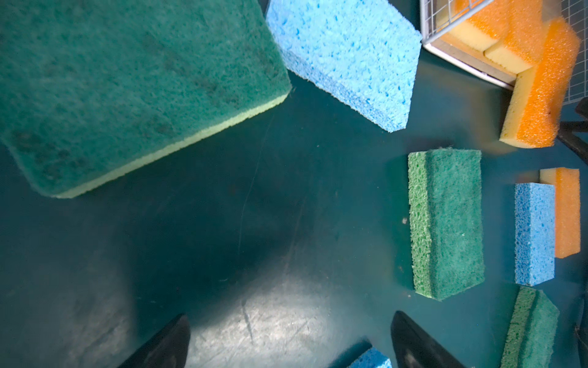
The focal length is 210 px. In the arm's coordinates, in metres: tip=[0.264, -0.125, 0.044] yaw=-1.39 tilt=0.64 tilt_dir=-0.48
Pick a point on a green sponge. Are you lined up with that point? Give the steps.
Green sponge: pixel (444, 171)
Spot straight below the gripper: (268, 284)
Offset right in the image ≈ 0.133 m
Offset up in the image ≈ 0.067 m
Image right, in the arm's axes = (cos(yaw), sin(yaw)) = (cos(-1.39), sin(-1.39)) = (0.180, -0.984)
Image up, in the arm's axes = (-sin(yaw), cos(yaw)) = (0.984, 0.180)
Move = offset right × image right + offset up × image up = 0.133 × (0.180, -0.984) + 0.067 × (0.984, 0.180) = (0.090, -0.119) m
New position = tip + move = (0.264, -0.125) + (0.090, -0.119) = (0.354, -0.244) m
Distance to move = √(0.090² + (-0.119)²) = 0.149 m
Lined up (within 0.02 m)? 0.149 ≥ 0.02, so no
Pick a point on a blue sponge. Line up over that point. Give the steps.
Blue sponge: pixel (350, 44)
Spot straight below the gripper: (268, 284)
Offset right in the image ≈ 0.047 m
Offset up in the image ≈ 0.140 m
Image right, in the arm's axes = (cos(yaw), sin(yaw)) = (cos(-1.39), sin(-1.39)) = (0.180, -0.984)
Image up, in the arm's axes = (-sin(yaw), cos(yaw)) = (0.984, 0.180)
Move = offset right × image right + offset up × image up = 0.047 × (0.180, -0.984) + 0.140 × (0.984, 0.180) = (0.146, -0.021) m
New position = tip + move = (0.264, -0.125) + (0.146, -0.021) = (0.410, -0.146) m
Distance to move = √(0.146² + (-0.021)²) = 0.148 m
Already lined up (within 0.02 m)? 0.148 ≥ 0.02, so no
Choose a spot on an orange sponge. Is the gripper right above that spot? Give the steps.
Orange sponge: pixel (531, 121)
Spot straight below the gripper: (268, 284)
Offset right in the image ≈ 0.281 m
Offset up in the image ≈ 0.125 m
Image right, in the arm's axes = (cos(yaw), sin(yaw)) = (cos(-1.39), sin(-1.39)) = (0.180, -0.984)
Image up, in the arm's axes = (-sin(yaw), cos(yaw)) = (0.984, 0.180)
Move = offset right × image right + offset up × image up = 0.281 × (0.180, -0.984) + 0.125 × (0.984, 0.180) = (0.174, -0.254) m
New position = tip + move = (0.264, -0.125) + (0.174, -0.254) = (0.438, -0.379) m
Distance to move = √(0.174² + (-0.254)²) = 0.308 m
Lined up (within 0.02 m)? 0.308 ≥ 0.02, so no
